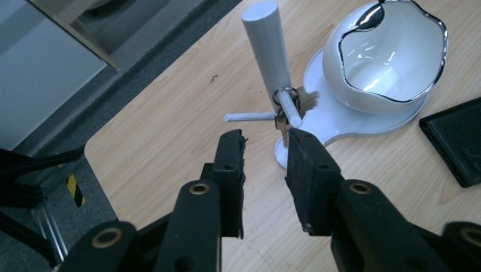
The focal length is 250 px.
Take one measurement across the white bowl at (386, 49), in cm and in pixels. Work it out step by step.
Real size ≈ 13.3 cm
Opposite edges: (325, 57), (445, 57)
Size in the image = 445 − 325 = 120 px
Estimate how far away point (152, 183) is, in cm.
40.5
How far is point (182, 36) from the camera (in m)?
1.352
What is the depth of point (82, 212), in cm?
117.7
